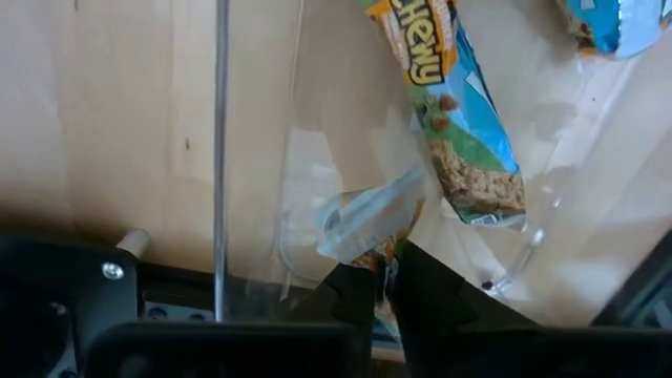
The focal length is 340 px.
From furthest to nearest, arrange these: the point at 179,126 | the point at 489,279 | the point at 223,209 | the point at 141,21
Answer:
the point at 489,279
the point at 223,209
the point at 179,126
the point at 141,21

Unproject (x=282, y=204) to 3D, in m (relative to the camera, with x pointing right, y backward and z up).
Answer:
(-0.029, -0.174, -0.006)

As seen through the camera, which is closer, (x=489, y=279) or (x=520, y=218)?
(x=520, y=218)

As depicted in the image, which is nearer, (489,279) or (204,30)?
(204,30)

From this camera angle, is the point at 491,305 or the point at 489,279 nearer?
the point at 491,305

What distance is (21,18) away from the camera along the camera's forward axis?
129mm

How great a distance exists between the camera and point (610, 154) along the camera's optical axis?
17.3 centimetres

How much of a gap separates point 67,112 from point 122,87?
28mm

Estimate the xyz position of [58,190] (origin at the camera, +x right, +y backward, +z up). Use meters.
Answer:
(-0.135, -0.161, 0.001)

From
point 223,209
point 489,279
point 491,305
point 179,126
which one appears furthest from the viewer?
point 489,279

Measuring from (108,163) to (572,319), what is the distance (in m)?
0.30

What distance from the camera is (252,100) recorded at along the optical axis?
0.15m

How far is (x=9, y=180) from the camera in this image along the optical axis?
0.517ft

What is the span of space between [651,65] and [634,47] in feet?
0.14

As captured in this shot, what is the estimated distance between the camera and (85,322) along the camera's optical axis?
0.17 meters

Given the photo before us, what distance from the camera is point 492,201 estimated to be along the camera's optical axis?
0.15 metres

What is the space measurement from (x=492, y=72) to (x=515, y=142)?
0.122ft

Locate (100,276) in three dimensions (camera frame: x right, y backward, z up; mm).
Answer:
(-112, -158, -40)

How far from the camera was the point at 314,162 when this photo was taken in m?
0.16

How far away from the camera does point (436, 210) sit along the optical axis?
0.18 meters

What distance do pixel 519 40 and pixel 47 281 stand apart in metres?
0.24

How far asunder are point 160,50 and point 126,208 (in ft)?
0.26

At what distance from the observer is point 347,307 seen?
0.206ft
